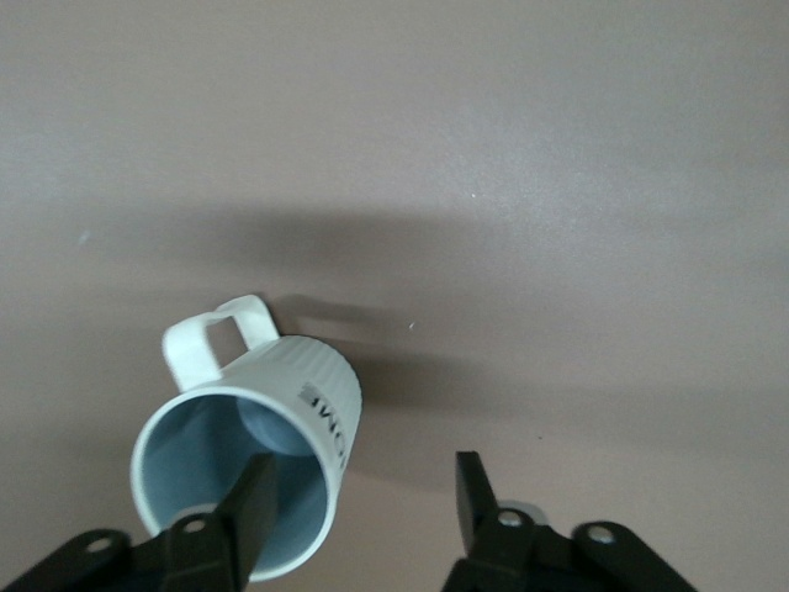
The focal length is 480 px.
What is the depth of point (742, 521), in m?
0.271
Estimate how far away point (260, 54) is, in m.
0.249
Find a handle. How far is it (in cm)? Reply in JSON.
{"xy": [190, 358], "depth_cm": 20.1}
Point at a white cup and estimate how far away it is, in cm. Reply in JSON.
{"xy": [286, 400], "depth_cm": 18.5}
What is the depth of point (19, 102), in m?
0.262
